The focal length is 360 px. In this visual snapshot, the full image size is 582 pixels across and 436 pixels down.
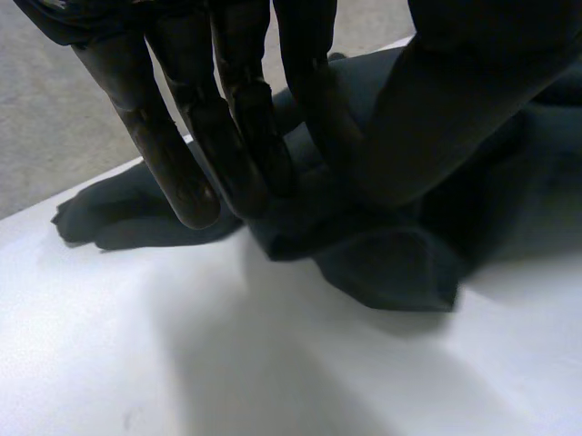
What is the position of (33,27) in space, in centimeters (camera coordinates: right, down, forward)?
(-35.5, -26.6, 48.7)

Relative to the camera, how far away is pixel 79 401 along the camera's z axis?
21.2 cm

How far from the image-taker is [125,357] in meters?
0.232

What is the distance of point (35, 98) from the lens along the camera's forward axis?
0.508 metres

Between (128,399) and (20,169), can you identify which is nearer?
(128,399)

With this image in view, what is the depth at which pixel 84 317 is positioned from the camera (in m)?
0.265

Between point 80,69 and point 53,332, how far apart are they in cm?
43.4

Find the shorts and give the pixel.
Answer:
[391, 263]

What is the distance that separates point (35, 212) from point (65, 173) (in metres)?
0.081

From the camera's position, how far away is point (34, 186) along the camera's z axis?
21.06 inches

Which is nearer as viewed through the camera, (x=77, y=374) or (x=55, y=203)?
(x=77, y=374)

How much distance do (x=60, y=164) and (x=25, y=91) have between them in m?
0.109

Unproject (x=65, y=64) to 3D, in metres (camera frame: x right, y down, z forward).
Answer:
(-0.330, -0.228, 0.515)

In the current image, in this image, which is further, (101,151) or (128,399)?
(101,151)

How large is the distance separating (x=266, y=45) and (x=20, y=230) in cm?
50.5

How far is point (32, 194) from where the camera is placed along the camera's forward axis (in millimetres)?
536

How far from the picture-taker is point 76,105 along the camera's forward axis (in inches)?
21.15

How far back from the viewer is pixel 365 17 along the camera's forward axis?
0.778 metres
